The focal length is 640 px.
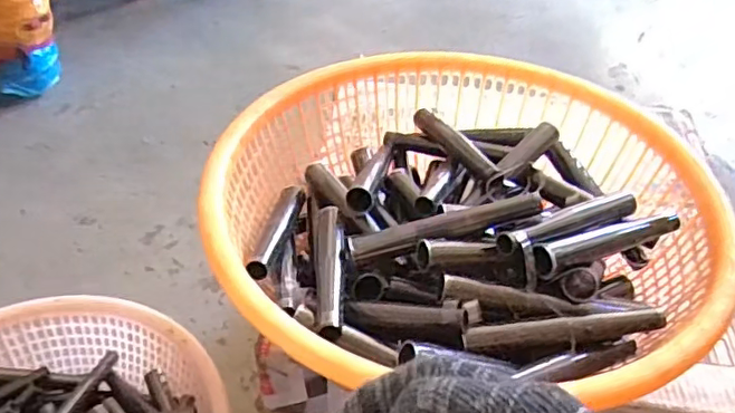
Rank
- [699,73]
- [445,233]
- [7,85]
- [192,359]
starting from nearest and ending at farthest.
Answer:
[445,233] → [192,359] → [7,85] → [699,73]

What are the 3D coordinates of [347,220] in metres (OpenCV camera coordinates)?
(-0.017, 0.012, 0.545)

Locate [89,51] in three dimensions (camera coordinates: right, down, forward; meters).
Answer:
(-0.615, -0.343, 1.429)

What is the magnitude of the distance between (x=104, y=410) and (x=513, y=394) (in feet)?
2.100

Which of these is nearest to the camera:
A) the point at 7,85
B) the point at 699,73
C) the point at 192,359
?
the point at 192,359

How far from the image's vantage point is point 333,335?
0.415m

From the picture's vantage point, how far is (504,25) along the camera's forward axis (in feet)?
5.101

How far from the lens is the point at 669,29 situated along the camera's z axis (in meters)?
1.552

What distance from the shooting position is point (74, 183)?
43.09 inches

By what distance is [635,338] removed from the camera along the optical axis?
1.609 ft

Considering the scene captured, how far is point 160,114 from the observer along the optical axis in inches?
48.44

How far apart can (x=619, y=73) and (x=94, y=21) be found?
3.968 feet

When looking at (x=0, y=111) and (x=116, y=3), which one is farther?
(x=116, y=3)

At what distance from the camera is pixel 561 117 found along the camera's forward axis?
2.105 feet

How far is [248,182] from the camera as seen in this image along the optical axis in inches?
22.10

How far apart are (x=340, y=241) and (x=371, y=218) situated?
0.048 metres

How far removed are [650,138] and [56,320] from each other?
2.295 ft

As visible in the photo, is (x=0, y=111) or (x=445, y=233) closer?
(x=445, y=233)

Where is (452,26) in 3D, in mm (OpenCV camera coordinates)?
(204, -430, 1537)

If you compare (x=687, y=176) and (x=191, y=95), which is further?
(x=191, y=95)

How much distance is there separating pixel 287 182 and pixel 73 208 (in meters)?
0.602

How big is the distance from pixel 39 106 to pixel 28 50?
0.347ft

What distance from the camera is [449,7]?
1.607m
